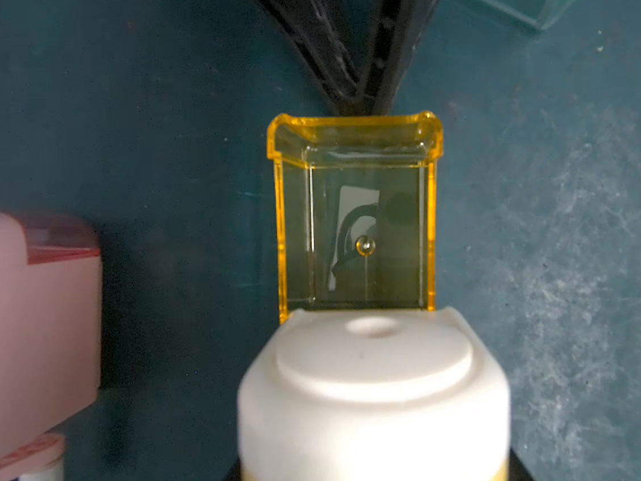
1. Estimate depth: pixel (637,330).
Maybe 11.3 cm.
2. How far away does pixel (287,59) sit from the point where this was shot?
13.7 cm from the camera.
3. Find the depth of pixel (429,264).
The camera is 12.3 cm from pixel (429,264).
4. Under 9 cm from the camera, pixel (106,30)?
no
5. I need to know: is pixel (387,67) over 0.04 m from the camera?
yes
